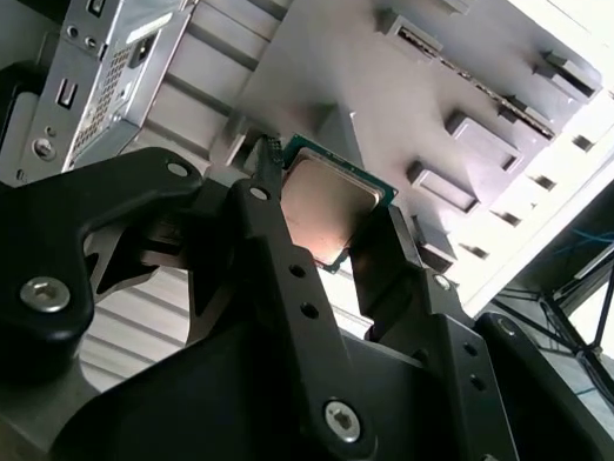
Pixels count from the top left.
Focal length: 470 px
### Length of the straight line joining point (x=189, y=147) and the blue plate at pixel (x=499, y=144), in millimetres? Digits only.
Blue plate not visible

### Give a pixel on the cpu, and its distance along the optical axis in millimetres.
(x=332, y=194), 152 mm

